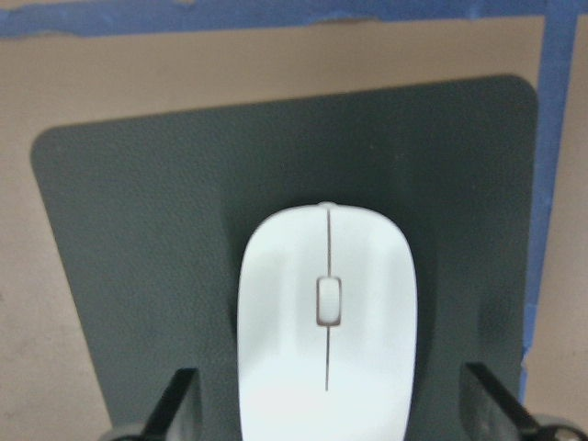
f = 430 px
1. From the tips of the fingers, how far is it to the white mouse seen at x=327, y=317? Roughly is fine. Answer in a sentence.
Right now, the white mouse seen at x=327, y=317 is 3 cm from the gripper tips.
